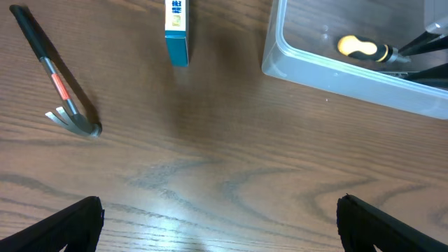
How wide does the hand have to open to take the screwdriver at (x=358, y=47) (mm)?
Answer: 23
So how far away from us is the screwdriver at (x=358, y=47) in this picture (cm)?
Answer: 29.6
